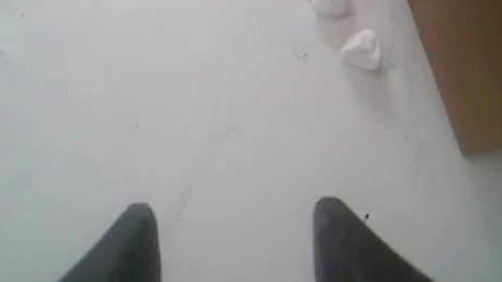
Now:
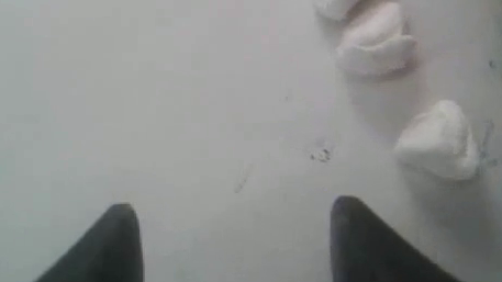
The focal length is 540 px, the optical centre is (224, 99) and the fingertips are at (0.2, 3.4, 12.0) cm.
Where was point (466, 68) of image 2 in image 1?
[379, 14]
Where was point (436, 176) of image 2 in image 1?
[360, 67]
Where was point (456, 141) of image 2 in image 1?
[370, 43]
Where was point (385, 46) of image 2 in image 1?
out of view
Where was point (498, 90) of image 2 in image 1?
[395, 27]
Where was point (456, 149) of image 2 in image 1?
[369, 47]
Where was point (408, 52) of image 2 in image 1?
[348, 1]
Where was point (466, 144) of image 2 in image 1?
[375, 45]
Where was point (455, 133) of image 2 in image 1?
[370, 40]
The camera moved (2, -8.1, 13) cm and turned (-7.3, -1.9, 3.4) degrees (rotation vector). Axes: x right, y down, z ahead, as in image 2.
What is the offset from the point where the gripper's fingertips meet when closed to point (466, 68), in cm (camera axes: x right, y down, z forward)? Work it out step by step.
Same point in image 1: (379, 14)
Lens distortion: small
With the camera's turn undone = (379, 14) rotated by (7.3, 1.9, -3.4) degrees = (396, -70)
Shift in y = -70 − 68 = -138 px
Pixels from centre = -70 − 99 = -169 px
Depth = (focal length × move down − pixels from centre × move ahead) ÷ shift = (540 × (-8.1) − (-169) × 13) ÷ (-138) = (-4374 − (-2197)) ÷ (-138) = -2177 ÷ (-138) = 15.8 cm
Right of the camera = (x − centre x) × depth ÷ focal length = (466 − 224) × 15.8 ÷ 540 = 7.1 cm
Down from the camera = (y − centre y) × depth ÷ focal length = (68 − 99) × 15.8 ÷ 540 = -0.9 cm
From the fingertips = (right, down, depth) − fingertips = (7.1, -0.9, 15.8) − (0.2, 3.4, 12.0) = (6.9, -4.3, 3.8) cm
Is that point where the fingertips would close? no
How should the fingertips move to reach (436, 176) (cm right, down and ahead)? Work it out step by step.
Same point in image 1: (360, 67)
Lens distortion: small
With the camera's turn undone = (360, 67) rotated by (7.3, 1.9, -3.4) degrees = (377, -12)
Shift in y = -12 − 176 = -188 px
Pixels from centre = -12 − 99 = -111 px
Depth = (focal length × move down − pixels from centre × move ahead) ÷ shift = (540 × (-8.1) − (-111) × 13) ÷ (-188) = (-4374 − (-1443)) ÷ (-188) = -2931 ÷ (-188) = 15.6 cm
Right of the camera = (x − centre x) × depth ÷ focal length = (436 − 224) × 15.6 ÷ 540 = 6.1 cm
Down from the camera = (y − centre y) × depth ÷ focal length = (176 − 99) × 15.6 ÷ 540 = 2.2 cm
From the fingertips = (right, down, depth) − fingertips = (6.1, 2.2, 15.6) − (0.2, 3.4, 12.0) = (5.9, -1.2, 3.6) cm
Is that point where the fingertips would close? no
